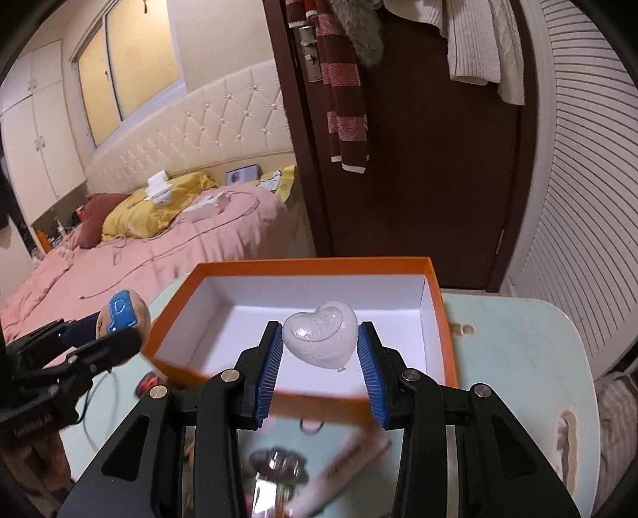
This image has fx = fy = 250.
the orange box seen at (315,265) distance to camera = 8.9 inches
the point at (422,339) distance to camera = 8.2 inches
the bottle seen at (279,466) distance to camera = 4.9 inches
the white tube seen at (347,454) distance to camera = 5.5 inches
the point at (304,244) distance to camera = 35.8 inches
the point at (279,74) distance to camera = 22.7 inches
